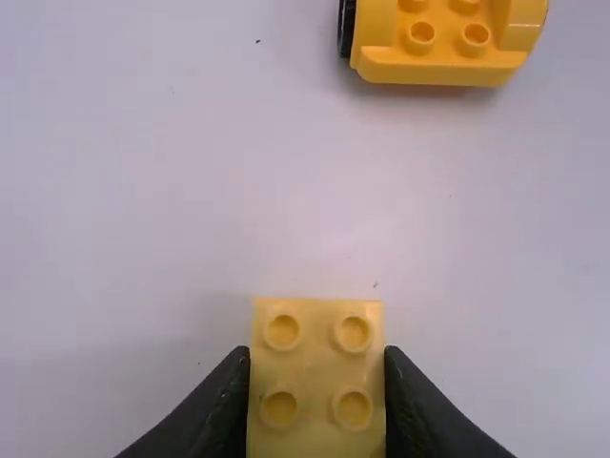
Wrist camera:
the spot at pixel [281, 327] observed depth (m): 0.092
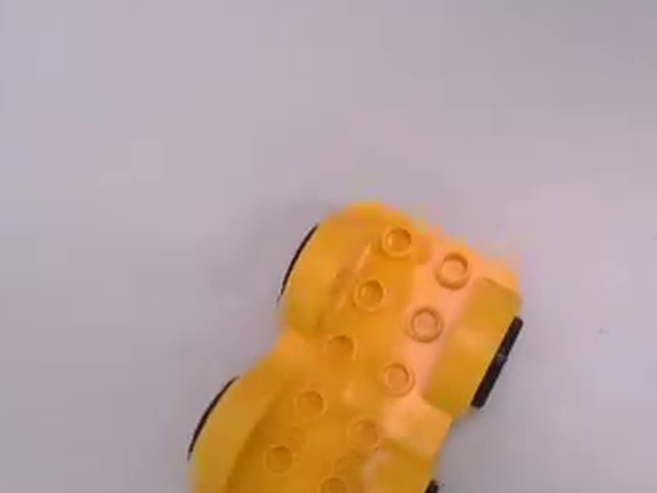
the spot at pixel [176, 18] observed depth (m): 0.253
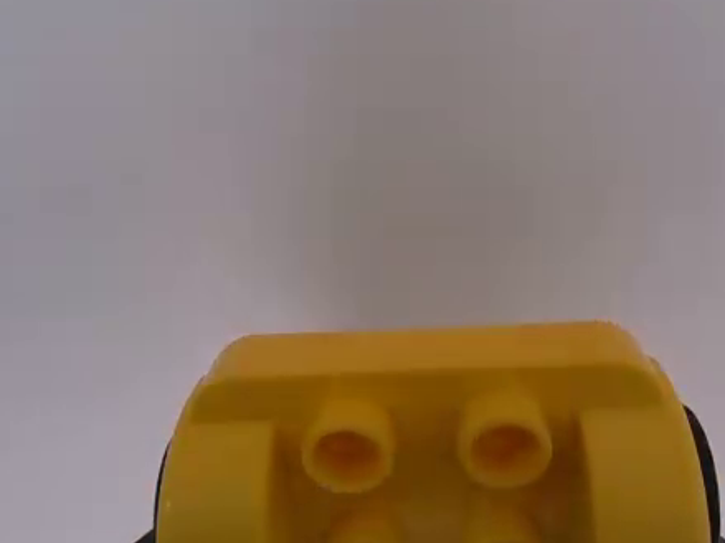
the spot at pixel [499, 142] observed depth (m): 0.152
